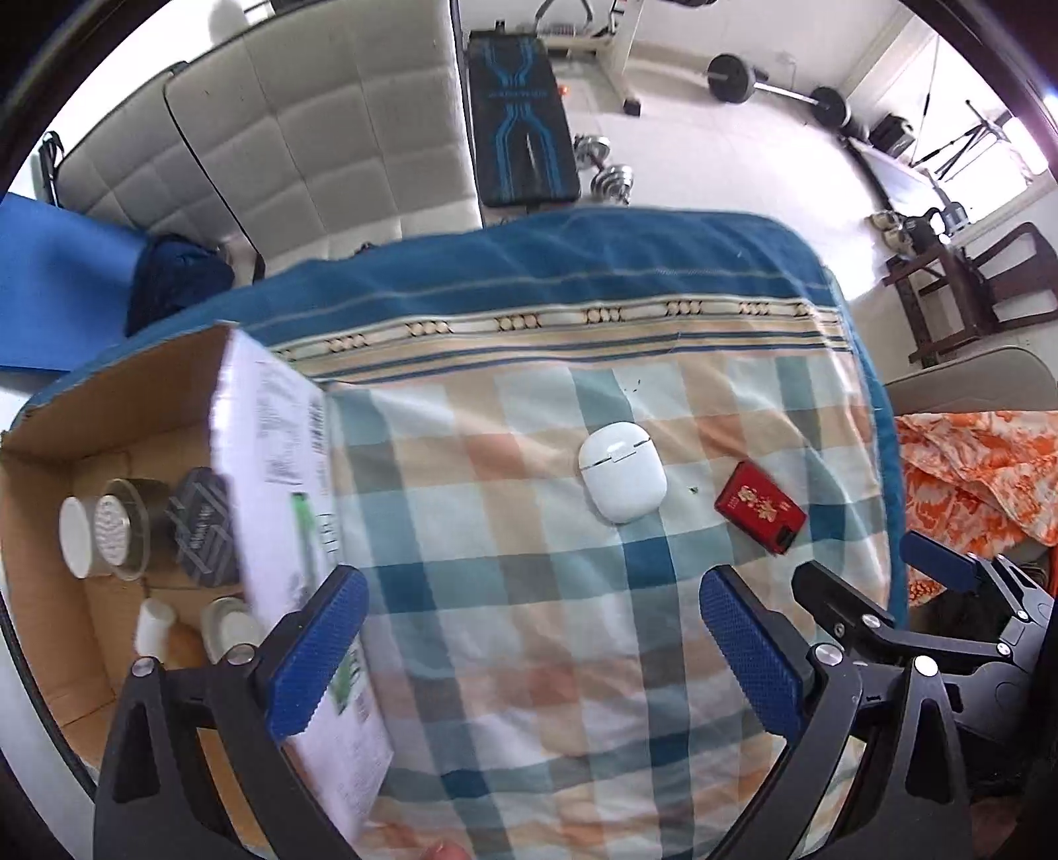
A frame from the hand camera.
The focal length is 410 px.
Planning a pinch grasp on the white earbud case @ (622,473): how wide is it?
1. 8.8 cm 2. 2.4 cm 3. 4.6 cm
3
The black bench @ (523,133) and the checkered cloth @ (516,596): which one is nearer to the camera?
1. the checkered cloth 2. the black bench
1
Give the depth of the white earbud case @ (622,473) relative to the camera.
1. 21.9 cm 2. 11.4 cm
1
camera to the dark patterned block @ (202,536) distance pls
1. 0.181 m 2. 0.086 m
1
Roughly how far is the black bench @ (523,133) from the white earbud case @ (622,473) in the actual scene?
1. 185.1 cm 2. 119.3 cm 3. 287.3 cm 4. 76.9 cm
2
